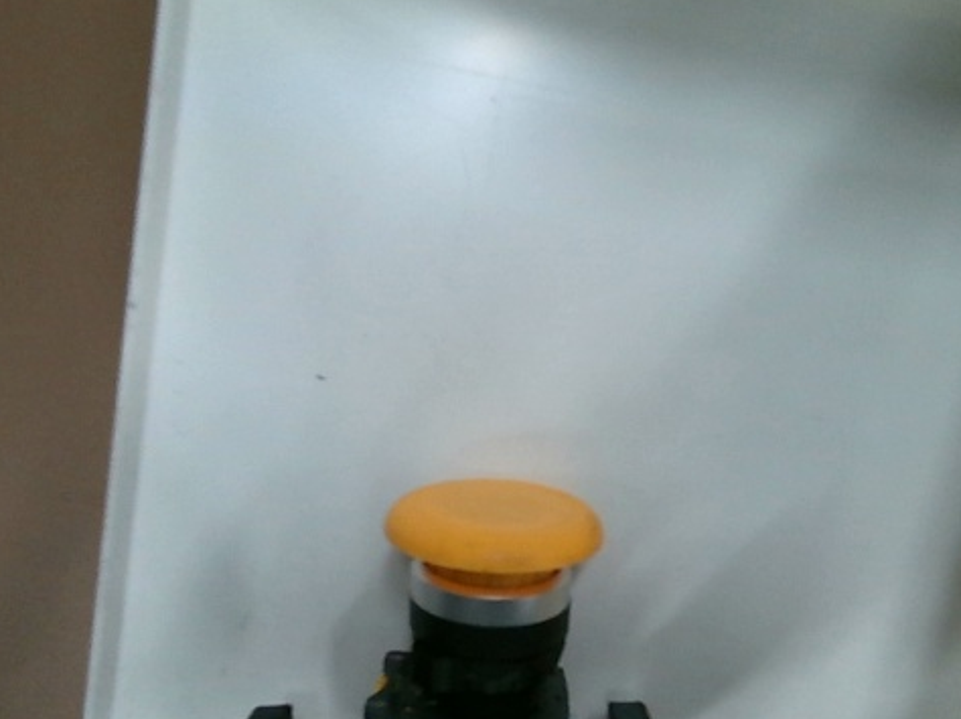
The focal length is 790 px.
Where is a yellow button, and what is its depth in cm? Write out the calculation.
Location: (477, 527)
Opposite edges: (388, 532), (601, 532)
Apparent span = 601 - 388 = 213 px
True span ≈ 4.0 cm
Depth = focal length × true span / apparent span = 790 × 4.0 / 213 = 14.8 cm
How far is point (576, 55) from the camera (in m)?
0.15
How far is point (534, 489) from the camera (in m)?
0.16
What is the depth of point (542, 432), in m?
0.16
